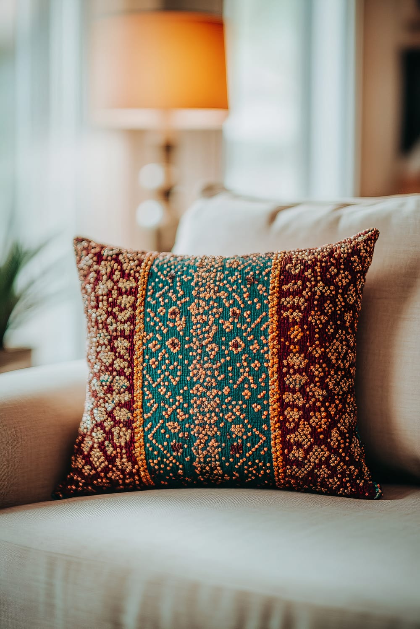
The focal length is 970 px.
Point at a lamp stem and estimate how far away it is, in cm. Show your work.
Position in the image: (167, 191)
Endpoints: (167, 250), (168, 113)
Span in pixels = √((168 − 167)² + (250 − 113)²) = 137 px
Real span ≈ 38.7 cm
Depth = focal length × real span ÷ span in pixels = 970 × 38.7 ÷ 137 = 274.0 cm
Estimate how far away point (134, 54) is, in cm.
236.2
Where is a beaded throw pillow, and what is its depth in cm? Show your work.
Position in the image: (222, 370)
Endpoints: (89, 385), (353, 354)
Span in pixels = √((353 − 89)² + (385 − 354)²) = 266 px
Real span ≈ 41.5 cm
Depth = focal length × real span ÷ span in pixels = 970 × 41.5 ÷ 266 = 151.3 cm
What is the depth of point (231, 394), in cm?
149.2
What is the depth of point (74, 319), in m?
2.85
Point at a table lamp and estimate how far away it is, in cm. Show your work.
Position in the image: (158, 84)
Endpoints: (158, 12), (161, 248)
Span in pixels = √((161 − 158)² + (248 − 12)²) = 236 px
Real span ≈ 58.2 cm
Depth = focal length × real span ÷ span in pixels = 970 × 58.2 ÷ 236 = 239.2 cm
